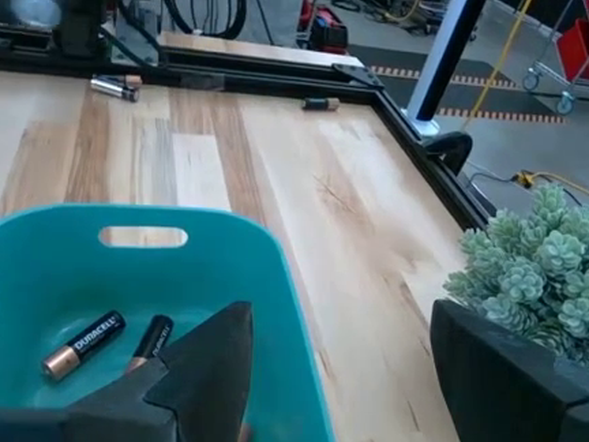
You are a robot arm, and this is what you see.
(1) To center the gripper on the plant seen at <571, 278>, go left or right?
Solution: right
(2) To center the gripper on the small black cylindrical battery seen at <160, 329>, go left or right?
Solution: left
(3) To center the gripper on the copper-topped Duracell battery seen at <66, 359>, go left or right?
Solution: left
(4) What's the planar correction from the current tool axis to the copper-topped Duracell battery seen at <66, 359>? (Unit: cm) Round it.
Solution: left: 14 centimetres, then down: 8 centimetres
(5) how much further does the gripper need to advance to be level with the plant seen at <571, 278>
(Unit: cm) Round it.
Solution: roughly 10 centimetres
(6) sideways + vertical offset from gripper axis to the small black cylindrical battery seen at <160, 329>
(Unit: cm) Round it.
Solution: left: 9 centimetres, then down: 8 centimetres
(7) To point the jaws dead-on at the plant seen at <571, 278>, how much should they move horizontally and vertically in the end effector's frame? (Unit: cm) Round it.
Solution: right: 12 centimetres, then down: 4 centimetres
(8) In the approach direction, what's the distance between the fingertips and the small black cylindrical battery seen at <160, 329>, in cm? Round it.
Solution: roughly 13 centimetres
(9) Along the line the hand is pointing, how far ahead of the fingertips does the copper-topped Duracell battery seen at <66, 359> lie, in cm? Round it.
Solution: roughly 10 centimetres
